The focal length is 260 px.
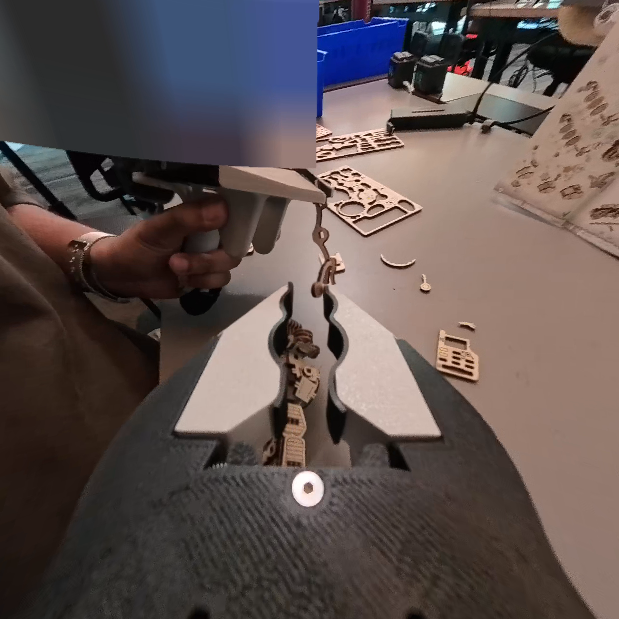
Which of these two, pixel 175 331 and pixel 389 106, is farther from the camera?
pixel 389 106

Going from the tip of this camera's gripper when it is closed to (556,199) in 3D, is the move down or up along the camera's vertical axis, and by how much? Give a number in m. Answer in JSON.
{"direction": "up", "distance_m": 0.102}

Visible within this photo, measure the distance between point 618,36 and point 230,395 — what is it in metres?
0.425

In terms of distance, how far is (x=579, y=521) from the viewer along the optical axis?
0.137m

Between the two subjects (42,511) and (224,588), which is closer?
(224,588)

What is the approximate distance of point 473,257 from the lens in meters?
0.266

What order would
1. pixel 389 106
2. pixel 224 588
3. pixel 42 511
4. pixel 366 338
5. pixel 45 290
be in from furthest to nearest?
pixel 389 106
pixel 45 290
pixel 42 511
pixel 366 338
pixel 224 588

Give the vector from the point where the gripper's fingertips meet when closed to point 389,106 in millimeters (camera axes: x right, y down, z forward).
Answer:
(178, -439, 428)

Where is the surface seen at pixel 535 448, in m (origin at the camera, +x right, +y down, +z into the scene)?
(0.138, 0.085, 0.159)

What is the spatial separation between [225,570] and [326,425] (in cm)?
14.6

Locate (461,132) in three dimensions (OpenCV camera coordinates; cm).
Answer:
(26.6, -31.0, 45.6)

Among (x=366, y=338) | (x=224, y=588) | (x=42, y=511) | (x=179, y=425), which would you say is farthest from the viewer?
(x=42, y=511)

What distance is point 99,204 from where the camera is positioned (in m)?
2.048

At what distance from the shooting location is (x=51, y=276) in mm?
204

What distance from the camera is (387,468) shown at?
0.185ft

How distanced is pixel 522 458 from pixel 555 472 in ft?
0.052

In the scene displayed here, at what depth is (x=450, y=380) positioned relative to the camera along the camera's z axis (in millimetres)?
190

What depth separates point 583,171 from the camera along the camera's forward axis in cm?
25.9

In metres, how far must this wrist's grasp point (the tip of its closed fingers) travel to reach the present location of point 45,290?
0.202

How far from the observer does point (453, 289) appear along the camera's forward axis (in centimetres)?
24.2

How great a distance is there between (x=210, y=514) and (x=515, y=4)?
99.56 inches

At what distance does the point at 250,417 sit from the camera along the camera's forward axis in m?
0.067

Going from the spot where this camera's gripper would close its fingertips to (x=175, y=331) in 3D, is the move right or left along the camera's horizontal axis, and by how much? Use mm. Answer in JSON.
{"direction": "left", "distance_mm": 127}

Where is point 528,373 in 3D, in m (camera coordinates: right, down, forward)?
(0.158, 0.046, 0.187)

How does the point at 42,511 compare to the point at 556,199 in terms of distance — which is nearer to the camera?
the point at 42,511

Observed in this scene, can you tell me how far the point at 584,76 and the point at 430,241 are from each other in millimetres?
200

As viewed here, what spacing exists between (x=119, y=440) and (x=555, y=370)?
25.4cm
